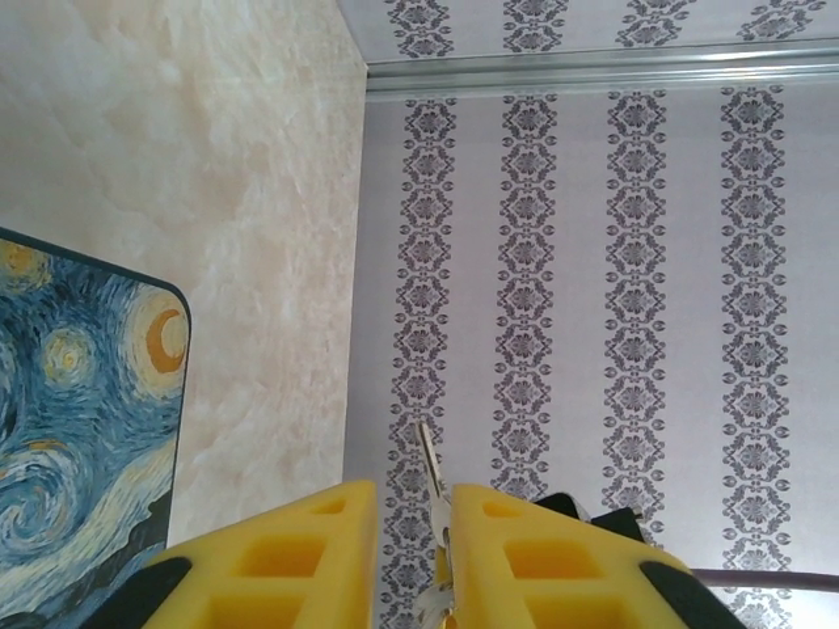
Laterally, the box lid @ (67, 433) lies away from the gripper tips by 8.3cm left.
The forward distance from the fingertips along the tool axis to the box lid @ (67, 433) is 2.8cm.
